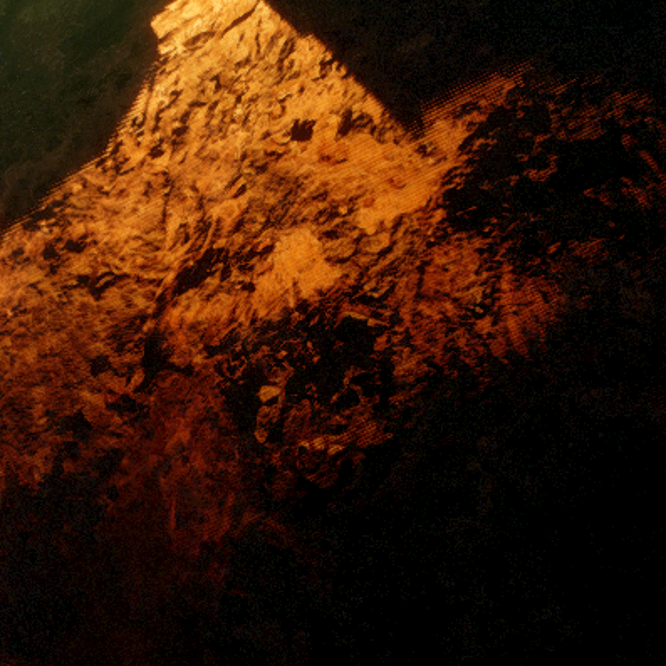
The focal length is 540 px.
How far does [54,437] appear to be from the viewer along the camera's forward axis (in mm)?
1566

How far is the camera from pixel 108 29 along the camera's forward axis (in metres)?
2.33

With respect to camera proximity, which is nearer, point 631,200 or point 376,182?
point 631,200

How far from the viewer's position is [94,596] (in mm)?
1391

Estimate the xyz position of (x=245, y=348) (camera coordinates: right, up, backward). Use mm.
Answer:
(-241, -45, -1449)

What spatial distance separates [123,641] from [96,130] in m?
1.81

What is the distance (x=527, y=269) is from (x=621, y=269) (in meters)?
0.19

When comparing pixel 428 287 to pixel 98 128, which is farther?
pixel 98 128

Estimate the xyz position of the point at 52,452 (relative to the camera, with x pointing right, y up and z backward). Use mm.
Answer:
(-874, -373, -1556)

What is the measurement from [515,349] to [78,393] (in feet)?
4.21

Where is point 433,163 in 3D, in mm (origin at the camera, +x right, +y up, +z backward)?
(244, 419, -1435)

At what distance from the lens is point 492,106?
1449mm

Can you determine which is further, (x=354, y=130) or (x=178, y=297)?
(x=178, y=297)

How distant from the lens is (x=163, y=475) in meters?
1.41

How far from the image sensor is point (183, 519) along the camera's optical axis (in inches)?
53.0

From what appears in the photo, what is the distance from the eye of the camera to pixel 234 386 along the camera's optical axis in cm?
141

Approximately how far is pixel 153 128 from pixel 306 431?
1.37m

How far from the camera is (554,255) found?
4.21ft

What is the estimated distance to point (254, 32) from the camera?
74.1 inches

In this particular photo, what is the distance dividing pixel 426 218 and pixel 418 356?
0.36 metres

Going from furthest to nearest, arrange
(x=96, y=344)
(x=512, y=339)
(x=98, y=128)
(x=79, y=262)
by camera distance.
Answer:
1. (x=98, y=128)
2. (x=79, y=262)
3. (x=96, y=344)
4. (x=512, y=339)

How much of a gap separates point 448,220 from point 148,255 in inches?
41.3

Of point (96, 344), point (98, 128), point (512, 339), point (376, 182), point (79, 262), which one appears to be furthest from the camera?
point (98, 128)
